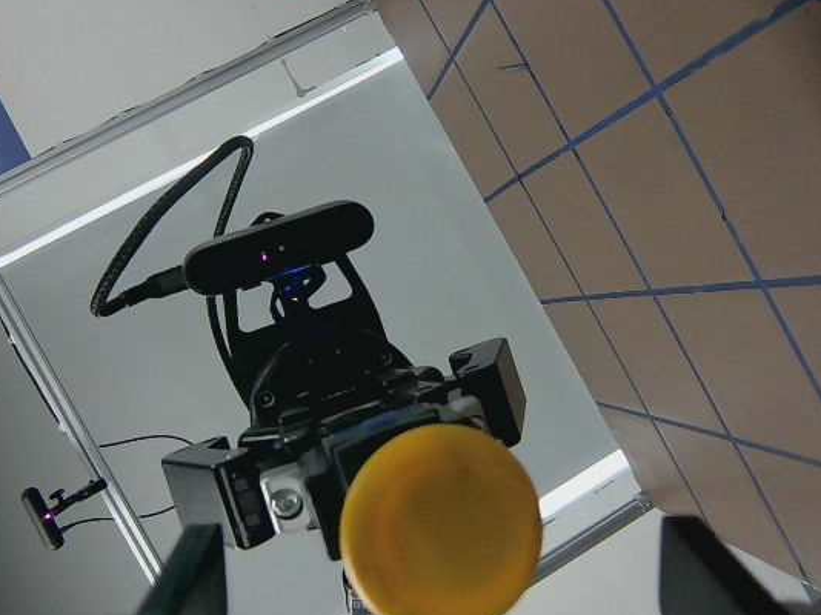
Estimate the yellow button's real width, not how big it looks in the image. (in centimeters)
4.6
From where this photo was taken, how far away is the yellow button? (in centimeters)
15.9
